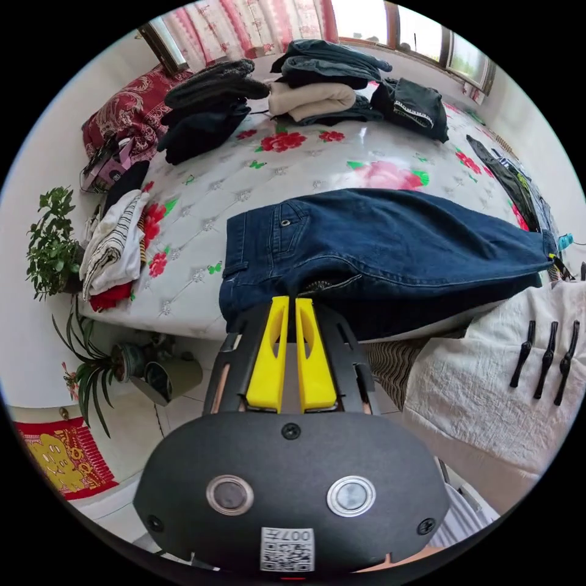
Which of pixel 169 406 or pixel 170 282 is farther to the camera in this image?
pixel 169 406

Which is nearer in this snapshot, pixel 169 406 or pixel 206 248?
pixel 206 248

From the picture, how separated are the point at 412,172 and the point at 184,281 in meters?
0.672

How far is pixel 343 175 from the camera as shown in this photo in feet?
1.177

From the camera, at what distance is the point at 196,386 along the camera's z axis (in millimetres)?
1082

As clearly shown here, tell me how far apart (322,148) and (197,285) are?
51.4 centimetres

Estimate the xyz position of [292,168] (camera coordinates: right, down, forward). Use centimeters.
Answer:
(-0.9, -34.3, 38.3)

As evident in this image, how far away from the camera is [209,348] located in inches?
45.64

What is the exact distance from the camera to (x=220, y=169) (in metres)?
0.423

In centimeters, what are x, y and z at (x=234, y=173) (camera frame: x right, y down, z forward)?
(-17.9, -36.6, 40.9)

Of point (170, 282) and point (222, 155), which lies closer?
point (170, 282)

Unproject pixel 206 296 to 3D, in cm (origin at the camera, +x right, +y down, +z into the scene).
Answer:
(-18.8, -0.1, 33.6)

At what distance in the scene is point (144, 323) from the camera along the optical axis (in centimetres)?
36.5

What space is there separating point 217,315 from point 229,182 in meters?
0.369

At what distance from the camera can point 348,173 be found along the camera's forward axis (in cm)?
35.9

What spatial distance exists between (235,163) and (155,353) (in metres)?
1.337

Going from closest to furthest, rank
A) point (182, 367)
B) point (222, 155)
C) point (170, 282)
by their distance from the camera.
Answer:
1. point (170, 282)
2. point (222, 155)
3. point (182, 367)

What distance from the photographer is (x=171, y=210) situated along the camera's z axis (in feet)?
1.369

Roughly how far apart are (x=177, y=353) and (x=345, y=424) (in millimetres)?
1554

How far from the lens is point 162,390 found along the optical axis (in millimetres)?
790

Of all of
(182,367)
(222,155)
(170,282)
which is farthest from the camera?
(182,367)

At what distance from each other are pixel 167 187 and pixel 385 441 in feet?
2.601

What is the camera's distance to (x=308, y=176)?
371mm
